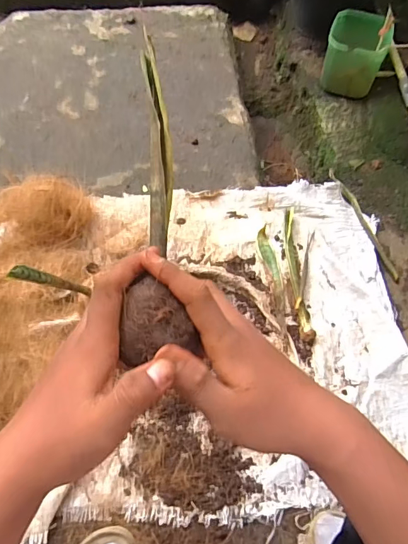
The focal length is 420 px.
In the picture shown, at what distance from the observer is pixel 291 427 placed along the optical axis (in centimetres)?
26.3

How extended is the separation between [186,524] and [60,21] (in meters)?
1.352

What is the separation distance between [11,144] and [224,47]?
26.13 inches

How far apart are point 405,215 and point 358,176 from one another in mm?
152

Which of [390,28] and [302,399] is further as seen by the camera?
[390,28]

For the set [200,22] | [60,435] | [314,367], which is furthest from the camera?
[200,22]

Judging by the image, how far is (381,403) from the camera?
79.5cm

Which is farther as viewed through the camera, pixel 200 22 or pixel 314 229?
pixel 200 22

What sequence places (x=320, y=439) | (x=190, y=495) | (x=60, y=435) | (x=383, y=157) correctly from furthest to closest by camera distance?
(x=383, y=157)
(x=190, y=495)
(x=320, y=439)
(x=60, y=435)

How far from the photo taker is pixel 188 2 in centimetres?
137.1

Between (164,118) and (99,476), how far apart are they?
0.639 metres

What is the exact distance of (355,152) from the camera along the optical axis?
1.080m

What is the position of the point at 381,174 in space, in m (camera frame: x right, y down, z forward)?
(0.453, -0.250, 1.048)

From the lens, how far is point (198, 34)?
1.246 meters

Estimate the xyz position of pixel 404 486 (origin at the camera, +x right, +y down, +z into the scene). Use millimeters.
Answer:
(124, 133, 258)

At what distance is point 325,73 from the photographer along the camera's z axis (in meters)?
1.150

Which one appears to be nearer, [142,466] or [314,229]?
[142,466]

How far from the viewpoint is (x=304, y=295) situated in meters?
0.888

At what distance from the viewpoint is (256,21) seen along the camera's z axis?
1455 millimetres

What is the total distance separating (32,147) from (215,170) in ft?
1.469

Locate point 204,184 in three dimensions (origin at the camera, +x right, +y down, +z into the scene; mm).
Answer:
(2, -212, 1011)

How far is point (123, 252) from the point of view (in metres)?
0.915

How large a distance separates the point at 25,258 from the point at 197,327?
681mm
